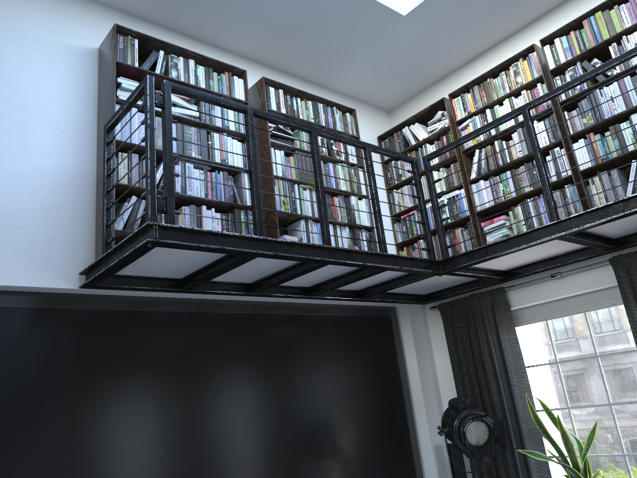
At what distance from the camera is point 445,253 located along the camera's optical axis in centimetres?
400

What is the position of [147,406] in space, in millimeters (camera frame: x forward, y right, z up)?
(3365, -1046, -1158)

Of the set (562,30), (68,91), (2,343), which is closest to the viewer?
(2,343)

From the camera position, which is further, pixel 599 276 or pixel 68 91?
pixel 599 276

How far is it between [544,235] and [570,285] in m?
1.00

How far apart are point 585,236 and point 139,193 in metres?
2.92

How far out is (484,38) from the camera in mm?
4898

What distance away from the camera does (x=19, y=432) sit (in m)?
2.89

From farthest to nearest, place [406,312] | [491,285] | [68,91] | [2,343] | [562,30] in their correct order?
[406,312], [491,285], [562,30], [68,91], [2,343]

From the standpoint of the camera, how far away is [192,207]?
3.60 m

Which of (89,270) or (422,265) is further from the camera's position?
(422,265)

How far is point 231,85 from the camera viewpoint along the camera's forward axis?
418cm

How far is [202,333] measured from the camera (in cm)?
377

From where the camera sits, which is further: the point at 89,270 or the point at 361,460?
the point at 361,460

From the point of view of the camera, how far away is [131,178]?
3385mm

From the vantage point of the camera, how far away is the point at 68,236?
3276 mm

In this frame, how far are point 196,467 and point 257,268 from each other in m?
1.29

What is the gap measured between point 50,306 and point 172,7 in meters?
2.31

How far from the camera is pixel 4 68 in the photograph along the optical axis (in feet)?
11.0

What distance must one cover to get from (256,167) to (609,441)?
323cm

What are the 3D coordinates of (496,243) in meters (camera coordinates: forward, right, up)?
(3.69, 1.19, -0.18)

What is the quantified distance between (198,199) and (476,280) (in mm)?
2545

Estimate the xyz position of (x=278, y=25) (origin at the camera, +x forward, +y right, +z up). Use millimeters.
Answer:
(4414, -321, 1534)
